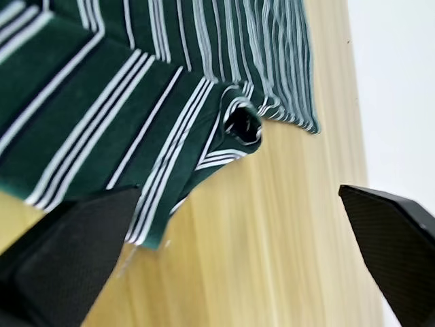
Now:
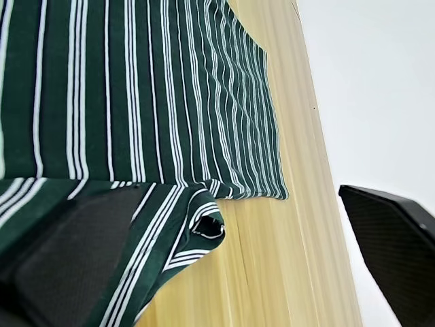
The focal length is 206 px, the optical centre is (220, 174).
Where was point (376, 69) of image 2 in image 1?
out of view
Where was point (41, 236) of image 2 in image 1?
on the gripper
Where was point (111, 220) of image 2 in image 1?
on the gripper
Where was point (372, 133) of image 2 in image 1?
[422, 65]
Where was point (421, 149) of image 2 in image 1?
out of view
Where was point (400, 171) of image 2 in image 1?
out of view
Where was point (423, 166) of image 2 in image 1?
out of view
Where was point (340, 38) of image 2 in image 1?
out of view
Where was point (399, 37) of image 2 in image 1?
out of view
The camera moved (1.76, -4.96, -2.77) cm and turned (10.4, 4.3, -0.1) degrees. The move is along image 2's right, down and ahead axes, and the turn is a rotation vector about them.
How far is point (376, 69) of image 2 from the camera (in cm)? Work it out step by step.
Match in image 1: out of view, so can't triangulate
Depth ≈ 58.0 cm
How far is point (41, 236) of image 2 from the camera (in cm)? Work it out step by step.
Match in image 1: it moves with the camera, so can't triangulate
Depth ≈ 5.1 cm
